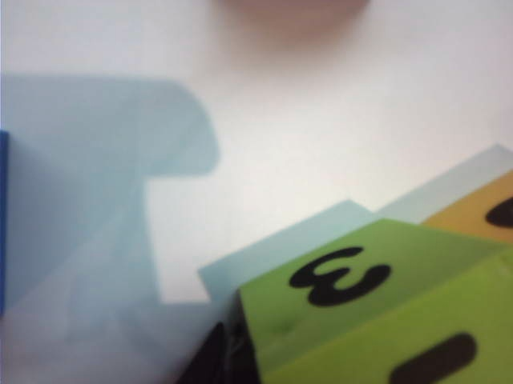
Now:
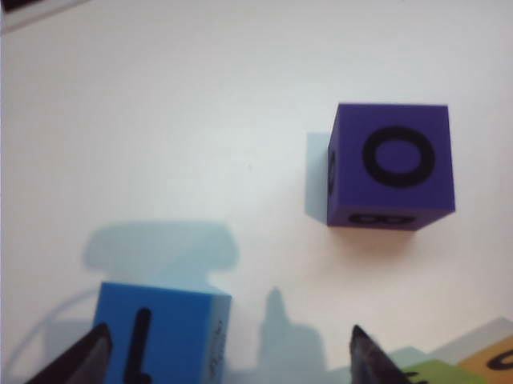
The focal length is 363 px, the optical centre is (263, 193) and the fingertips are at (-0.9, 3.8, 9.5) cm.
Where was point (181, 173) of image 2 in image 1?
out of view
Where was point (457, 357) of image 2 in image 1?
[425, 210]
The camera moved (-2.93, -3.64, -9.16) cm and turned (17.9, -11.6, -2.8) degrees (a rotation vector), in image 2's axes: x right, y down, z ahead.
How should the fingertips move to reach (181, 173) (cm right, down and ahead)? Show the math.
Same point in image 1: out of view, so can't triangulate
Estimated depth: about 22.7 cm
Right of the camera = (x - centre x) * depth / focal length = (181 - 263) * 22.7 / 363 = -5.1 cm
Down from the camera = (y - centre y) * depth / focal length = (173 - 193) * 22.7 / 363 = -1.3 cm
Offset = (right, down, depth) - fingertips = (-5.1, -1.3, 22.7) - (-0.9, 3.8, 9.5) = (-4.2, -5.1, 13.2) cm
Between the fingers? no
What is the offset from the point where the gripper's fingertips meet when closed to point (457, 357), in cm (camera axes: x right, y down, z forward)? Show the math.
Same point in image 1: (425, 210)
Lens distortion: small
With the camera's turn undone = (425, 210) rotated by (-17.9, 11.6, 2.8) degrees = (537, 352)
Shift in x = 537 - 457 = 80 px
Pixels from centre = 537 - 263 = 274 px
Depth = (focal length * move right - pixels from centre * move ahead) / shift = (363 * (-2.93) - 274 * (-9.16)) / 80 = (-1063.59 - (-2509.84)) / 80 = 1446.25 / 80 = 18.1 cm
Right of the camera = (x - centre x) * depth / focal length = (457 - 263) * 18.1 / 363 = 9.7 cm
Down from the camera = (y - centre y) * depth / focal length = (357 - 193) * 18.1 / 363 = 8.2 cm
Offset = (right, down, depth) - fingertips = (9.7, 8.2, 18.1) - (-0.9, 3.8, 9.5) = (10.6, 4.4, 8.6) cm
Between the fingers? no
